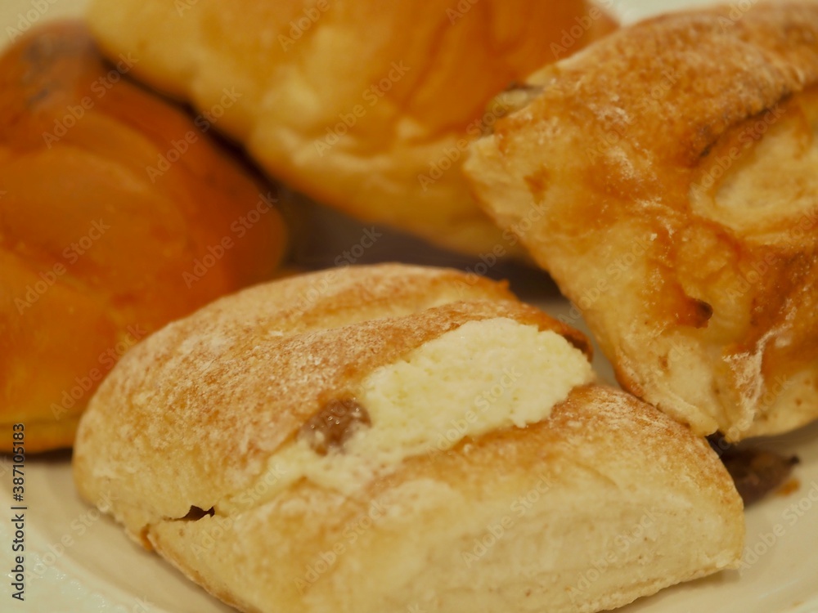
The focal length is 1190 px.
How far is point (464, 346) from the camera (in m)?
0.148
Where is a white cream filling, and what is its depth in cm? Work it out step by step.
Location: (444, 401)
Edges: (277, 477), (572, 345)
Span in pixels = sqrt((572 - 277)**2 + (477 - 345)**2) = 323 px
True span ~ 3.9 cm
Depth = focal length * true span / span in pixels = 1190 * 3.9 / 323 = 14.4 cm
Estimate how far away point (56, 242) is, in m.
0.178
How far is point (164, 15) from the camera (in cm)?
19.1
